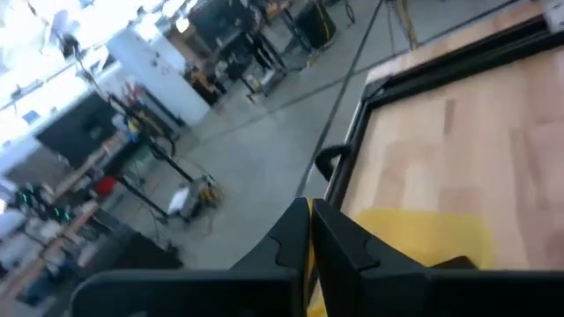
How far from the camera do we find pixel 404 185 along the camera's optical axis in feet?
1.27

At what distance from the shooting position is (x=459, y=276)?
0.04m

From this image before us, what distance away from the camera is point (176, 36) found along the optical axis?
468.6cm

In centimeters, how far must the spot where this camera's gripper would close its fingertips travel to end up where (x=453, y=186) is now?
29.9

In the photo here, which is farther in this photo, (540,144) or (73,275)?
(73,275)

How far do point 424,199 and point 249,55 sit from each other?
4434 millimetres

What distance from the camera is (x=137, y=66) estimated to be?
4.55 meters

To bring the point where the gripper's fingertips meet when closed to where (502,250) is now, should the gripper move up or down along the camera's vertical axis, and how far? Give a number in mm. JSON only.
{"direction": "down", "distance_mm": 63}

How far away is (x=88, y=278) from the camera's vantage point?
2.09 meters

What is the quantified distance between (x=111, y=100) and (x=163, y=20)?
8.401 ft

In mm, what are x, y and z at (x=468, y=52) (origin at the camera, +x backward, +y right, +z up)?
(-471, 307, 182)

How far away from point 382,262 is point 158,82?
5315 millimetres

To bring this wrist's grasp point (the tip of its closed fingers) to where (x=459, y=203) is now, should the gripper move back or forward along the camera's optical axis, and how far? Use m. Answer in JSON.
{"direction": "forward", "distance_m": 0.209}

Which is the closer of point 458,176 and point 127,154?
point 458,176

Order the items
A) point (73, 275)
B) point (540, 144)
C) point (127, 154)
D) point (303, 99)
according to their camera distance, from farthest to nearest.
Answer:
point (303, 99) → point (127, 154) → point (73, 275) → point (540, 144)

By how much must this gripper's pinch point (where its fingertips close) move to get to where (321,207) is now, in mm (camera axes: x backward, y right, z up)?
(13, 2, 4)

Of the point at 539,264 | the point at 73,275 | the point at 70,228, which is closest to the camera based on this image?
the point at 539,264

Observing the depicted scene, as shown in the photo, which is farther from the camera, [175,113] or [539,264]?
[175,113]

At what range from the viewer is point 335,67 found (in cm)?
344.5

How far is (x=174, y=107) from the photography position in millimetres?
4909

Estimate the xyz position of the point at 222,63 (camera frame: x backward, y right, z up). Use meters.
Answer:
(-4.474, -0.973, 1.533)

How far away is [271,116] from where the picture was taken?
145.30 inches

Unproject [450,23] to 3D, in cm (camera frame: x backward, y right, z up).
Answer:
(-225.6, 132.8, 110.3)

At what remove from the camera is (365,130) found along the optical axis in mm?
540

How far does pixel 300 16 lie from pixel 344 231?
4.19 metres

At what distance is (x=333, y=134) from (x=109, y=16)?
4.03 meters

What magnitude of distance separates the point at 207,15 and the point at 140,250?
3.27 meters
